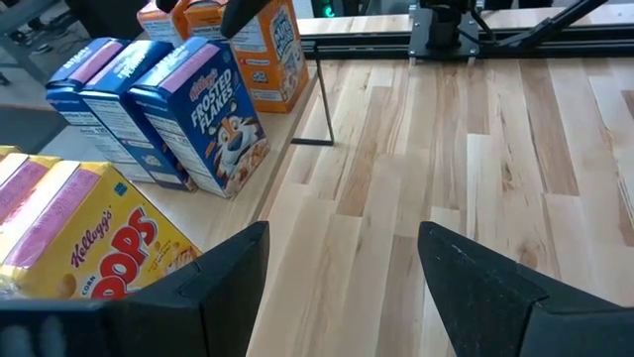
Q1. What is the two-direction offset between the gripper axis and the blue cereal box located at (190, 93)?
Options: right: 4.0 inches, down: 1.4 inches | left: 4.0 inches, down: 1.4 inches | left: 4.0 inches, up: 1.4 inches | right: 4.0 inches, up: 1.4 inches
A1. left: 4.0 inches, up: 1.4 inches

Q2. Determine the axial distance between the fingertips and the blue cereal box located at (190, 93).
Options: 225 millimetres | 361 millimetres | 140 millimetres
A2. 140 millimetres

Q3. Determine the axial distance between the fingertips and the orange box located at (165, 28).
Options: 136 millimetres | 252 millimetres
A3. 252 millimetres

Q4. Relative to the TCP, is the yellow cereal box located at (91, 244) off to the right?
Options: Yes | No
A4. No

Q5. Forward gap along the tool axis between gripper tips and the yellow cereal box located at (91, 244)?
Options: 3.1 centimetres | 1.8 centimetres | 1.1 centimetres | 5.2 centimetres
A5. 5.2 centimetres

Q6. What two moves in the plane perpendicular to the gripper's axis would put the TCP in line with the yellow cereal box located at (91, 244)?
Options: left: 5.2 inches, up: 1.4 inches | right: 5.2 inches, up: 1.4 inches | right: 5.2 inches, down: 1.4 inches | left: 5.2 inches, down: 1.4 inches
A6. left: 5.2 inches, down: 1.4 inches

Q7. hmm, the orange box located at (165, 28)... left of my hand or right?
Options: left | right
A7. left

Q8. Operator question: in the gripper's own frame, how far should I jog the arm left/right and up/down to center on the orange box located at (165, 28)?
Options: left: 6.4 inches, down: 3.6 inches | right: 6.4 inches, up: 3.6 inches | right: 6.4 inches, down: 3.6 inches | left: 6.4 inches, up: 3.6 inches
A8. left: 6.4 inches, up: 3.6 inches

